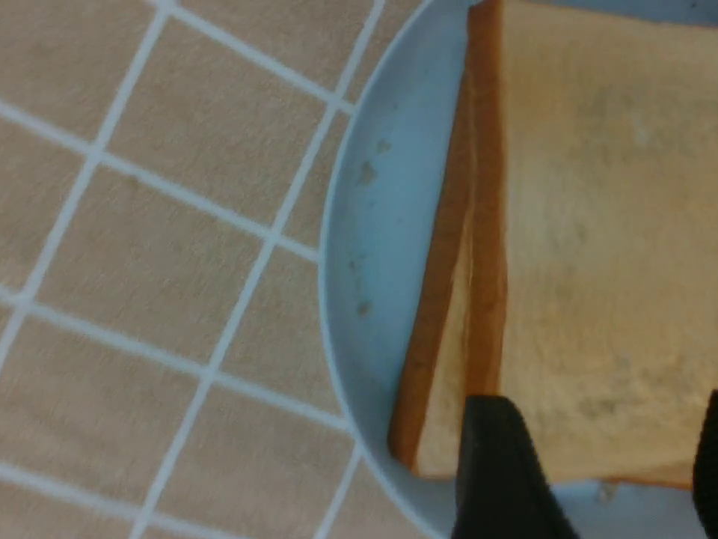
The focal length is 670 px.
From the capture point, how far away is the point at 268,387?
0.611ft

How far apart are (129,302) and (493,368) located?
9.4cm

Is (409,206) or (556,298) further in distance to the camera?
(409,206)

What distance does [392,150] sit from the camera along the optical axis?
0.611 feet

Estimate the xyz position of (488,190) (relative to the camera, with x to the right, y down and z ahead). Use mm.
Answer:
(32, -19, 167)

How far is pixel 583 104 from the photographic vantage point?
168 mm

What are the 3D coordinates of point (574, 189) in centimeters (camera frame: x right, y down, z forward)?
(5.3, -2.0, 16.9)

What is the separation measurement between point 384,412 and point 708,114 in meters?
0.12

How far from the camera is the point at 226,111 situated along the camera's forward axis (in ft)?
0.58

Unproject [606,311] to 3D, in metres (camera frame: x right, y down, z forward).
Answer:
(0.063, 0.011, 0.174)

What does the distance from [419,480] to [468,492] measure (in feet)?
0.32

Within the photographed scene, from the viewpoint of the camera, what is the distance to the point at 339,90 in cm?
18.6

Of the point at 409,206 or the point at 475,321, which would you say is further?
the point at 409,206

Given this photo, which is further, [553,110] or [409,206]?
[409,206]

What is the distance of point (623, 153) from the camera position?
0.17 m

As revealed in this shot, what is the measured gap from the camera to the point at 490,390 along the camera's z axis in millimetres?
166

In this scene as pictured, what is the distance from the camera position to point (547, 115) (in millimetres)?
165

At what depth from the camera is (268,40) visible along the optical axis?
179mm

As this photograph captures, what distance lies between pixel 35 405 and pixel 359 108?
4.32 inches

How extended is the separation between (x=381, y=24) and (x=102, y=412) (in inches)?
5.04

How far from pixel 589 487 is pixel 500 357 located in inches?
3.23
